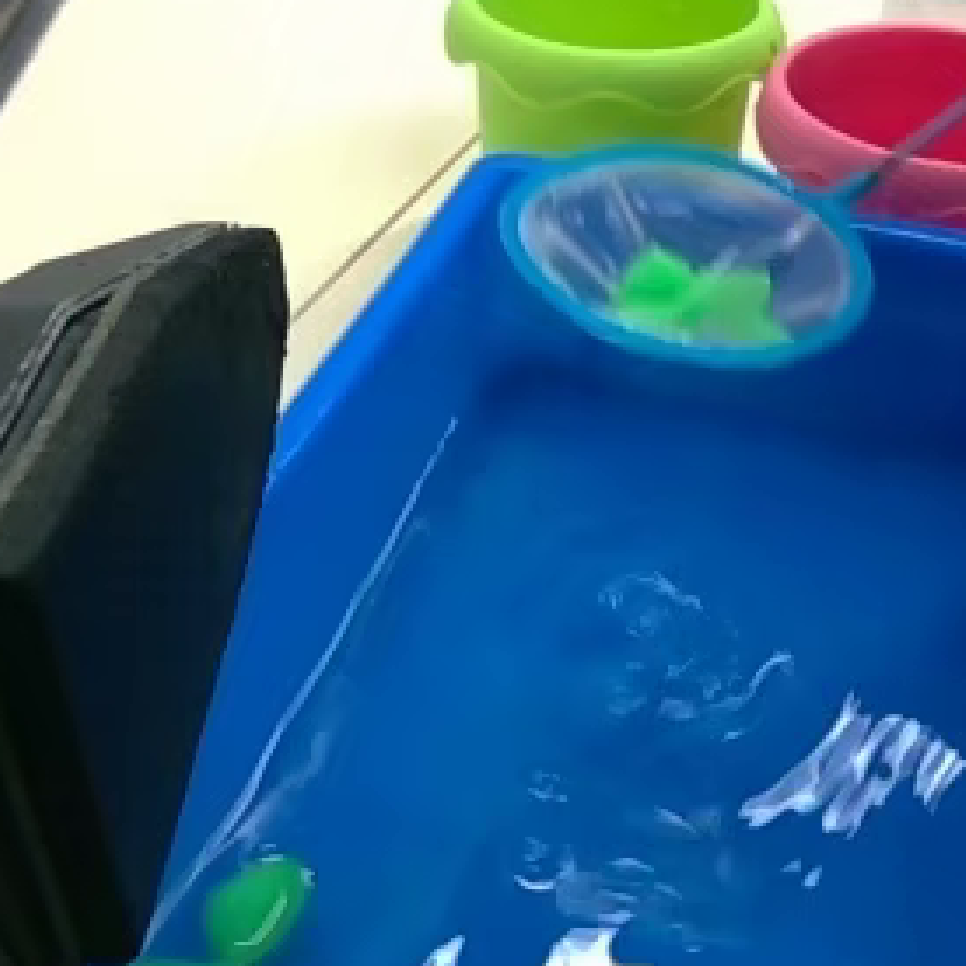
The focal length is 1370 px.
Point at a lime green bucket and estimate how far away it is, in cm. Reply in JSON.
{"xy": [603, 5], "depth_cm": 50.4}
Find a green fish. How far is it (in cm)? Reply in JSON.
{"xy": [253, 908], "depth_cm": 25.8}
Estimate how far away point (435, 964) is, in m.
0.257
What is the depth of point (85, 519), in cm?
6.3
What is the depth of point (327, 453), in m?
0.297
